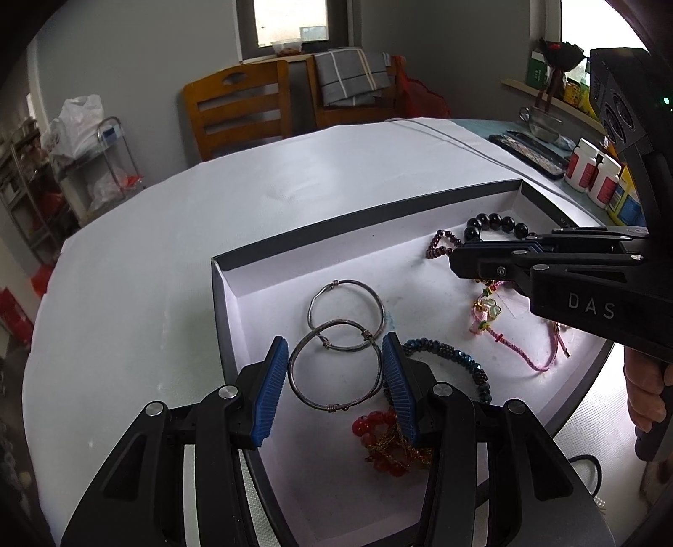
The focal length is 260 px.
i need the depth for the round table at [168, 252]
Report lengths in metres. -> 0.212
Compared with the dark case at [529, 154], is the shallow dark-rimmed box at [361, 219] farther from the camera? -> No.
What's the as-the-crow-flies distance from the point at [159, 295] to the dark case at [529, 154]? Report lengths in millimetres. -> 586
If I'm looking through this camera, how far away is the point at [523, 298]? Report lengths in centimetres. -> 15.9
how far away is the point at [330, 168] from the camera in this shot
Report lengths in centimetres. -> 29.3
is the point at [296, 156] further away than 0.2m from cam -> Yes.
